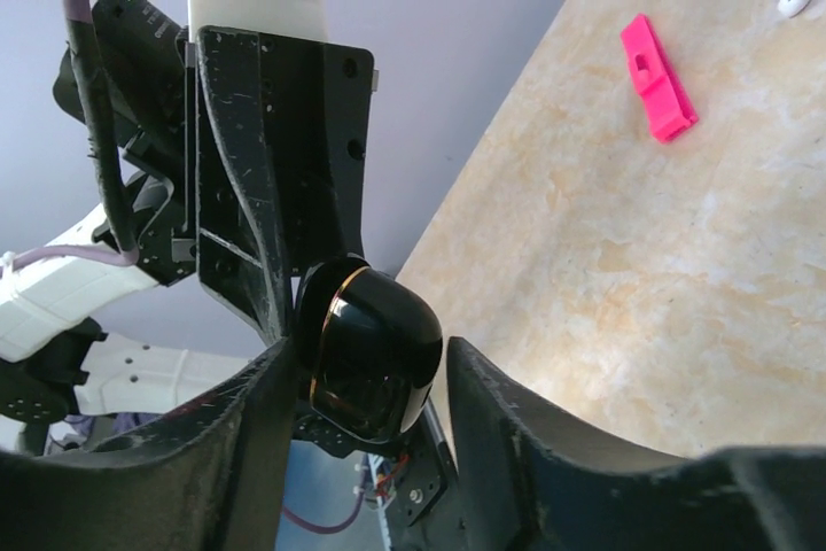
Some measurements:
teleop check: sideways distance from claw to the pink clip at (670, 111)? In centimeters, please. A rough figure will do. right: 22 cm
